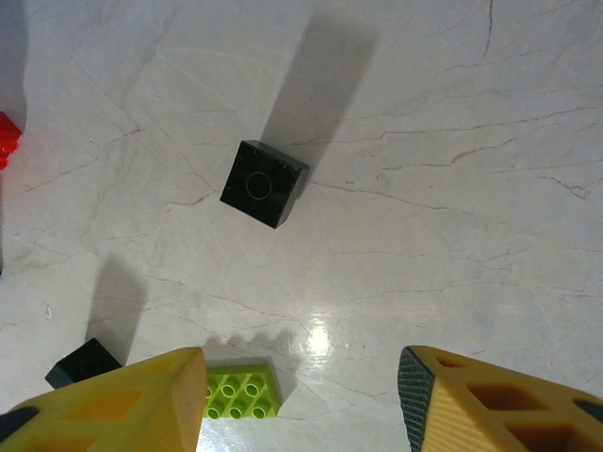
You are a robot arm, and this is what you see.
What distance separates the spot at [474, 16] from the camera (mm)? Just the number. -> 156
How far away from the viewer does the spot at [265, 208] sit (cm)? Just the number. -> 17.8
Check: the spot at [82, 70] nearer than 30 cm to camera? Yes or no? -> Yes.
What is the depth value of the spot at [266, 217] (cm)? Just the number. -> 17.9
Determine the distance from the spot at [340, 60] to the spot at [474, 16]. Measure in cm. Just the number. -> 5.9
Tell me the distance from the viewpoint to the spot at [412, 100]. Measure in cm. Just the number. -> 17.1
